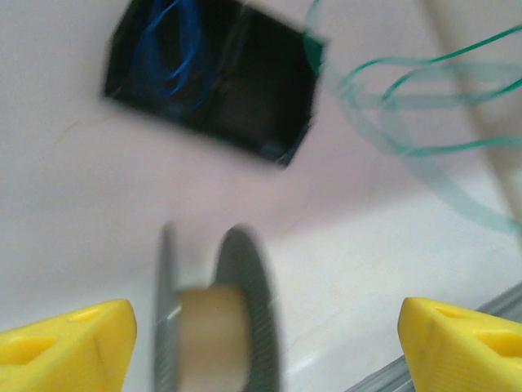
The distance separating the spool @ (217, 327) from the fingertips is 154 millimetres.
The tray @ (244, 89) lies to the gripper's left.
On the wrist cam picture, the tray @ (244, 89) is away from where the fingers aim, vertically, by 8 millimetres up.
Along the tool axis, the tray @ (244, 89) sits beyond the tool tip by 414 millimetres.
